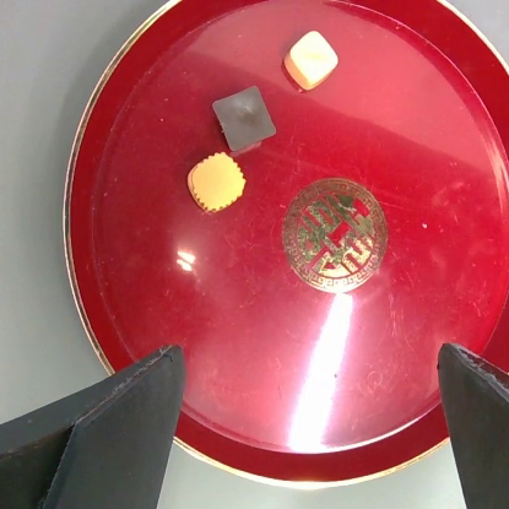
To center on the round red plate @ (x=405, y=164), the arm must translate right.
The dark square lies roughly 6.3 inches from the fingertips.
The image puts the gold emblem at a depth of 11.7 inches.
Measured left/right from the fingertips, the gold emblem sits 0.6 inches to the right.
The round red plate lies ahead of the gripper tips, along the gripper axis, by 7.2 inches.
